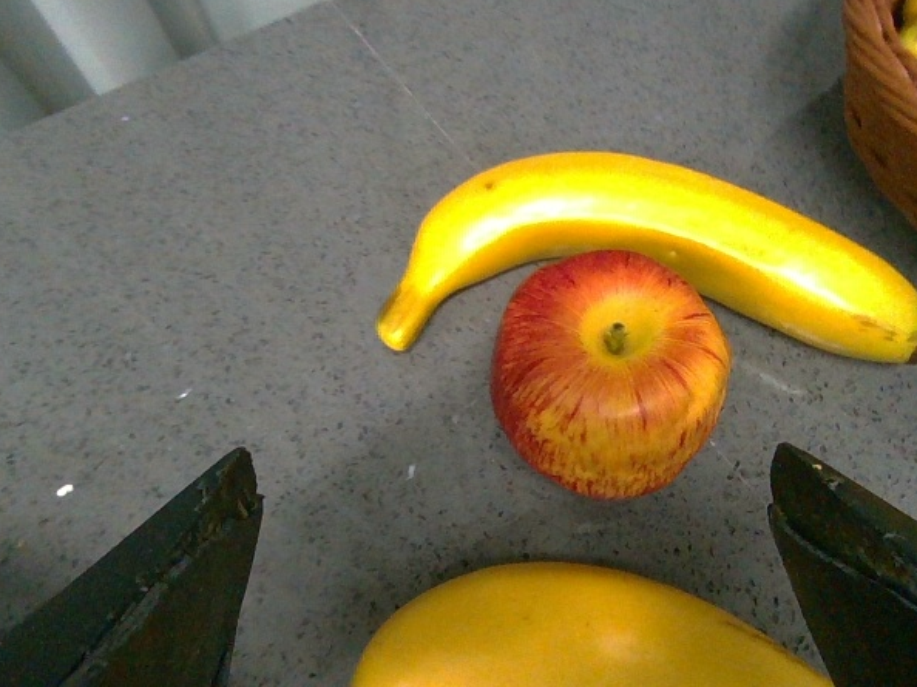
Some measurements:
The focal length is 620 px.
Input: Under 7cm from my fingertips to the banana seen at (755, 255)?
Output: Nope.
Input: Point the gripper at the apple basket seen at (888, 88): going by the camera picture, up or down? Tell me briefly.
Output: Up.
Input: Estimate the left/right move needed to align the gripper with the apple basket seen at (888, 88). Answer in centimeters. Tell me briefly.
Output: 14cm right, approximately.
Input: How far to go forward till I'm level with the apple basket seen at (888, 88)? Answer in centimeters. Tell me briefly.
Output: Around 15cm to go.
